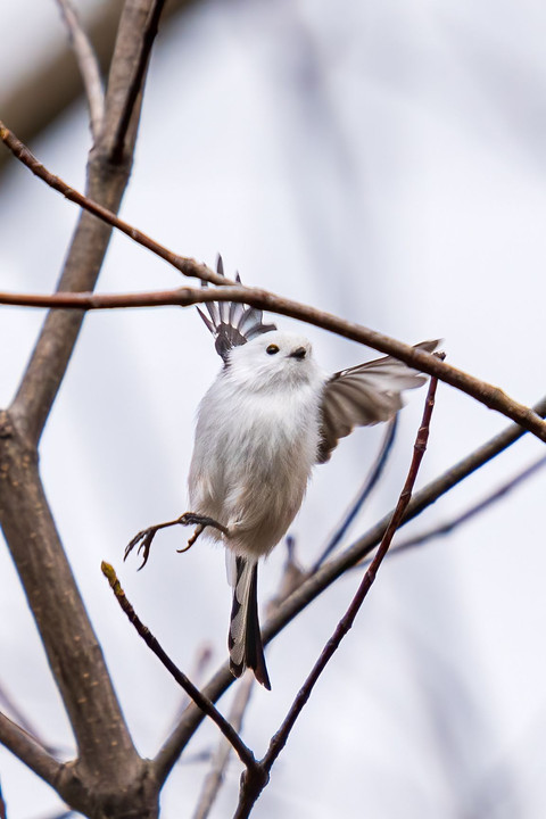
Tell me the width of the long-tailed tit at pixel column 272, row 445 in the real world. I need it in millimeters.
42 mm.

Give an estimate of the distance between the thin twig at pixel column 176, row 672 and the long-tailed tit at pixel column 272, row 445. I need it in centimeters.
11.5 cm.

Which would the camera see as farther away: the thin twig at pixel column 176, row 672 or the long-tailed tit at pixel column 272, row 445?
The long-tailed tit.

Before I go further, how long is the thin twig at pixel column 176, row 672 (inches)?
2.5 in.

